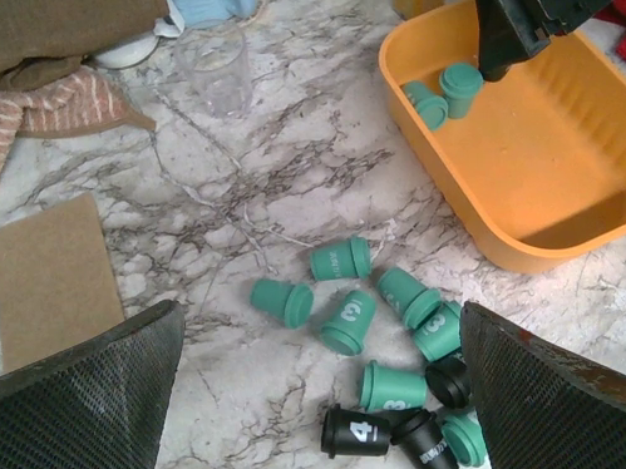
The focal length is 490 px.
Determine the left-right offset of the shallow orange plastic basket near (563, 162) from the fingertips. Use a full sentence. The horizontal offset in the image from the tool tip to the shallow orange plastic basket near (563, 162) is 21 centimeters right.
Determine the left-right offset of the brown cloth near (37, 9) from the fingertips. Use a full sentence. The horizontal offset in the image from the tool tip to the brown cloth near (37, 9) is 25 centimeters left.
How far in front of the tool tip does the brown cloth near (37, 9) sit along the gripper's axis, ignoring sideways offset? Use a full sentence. The forward distance from the fingertips along the gripper's axis to the brown cloth near (37, 9) is 35 centimeters.
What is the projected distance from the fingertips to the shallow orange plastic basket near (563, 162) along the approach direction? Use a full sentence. In the pointing direction, the distance still to close between the jaws and the shallow orange plastic basket near (563, 162) is 25 centimeters.
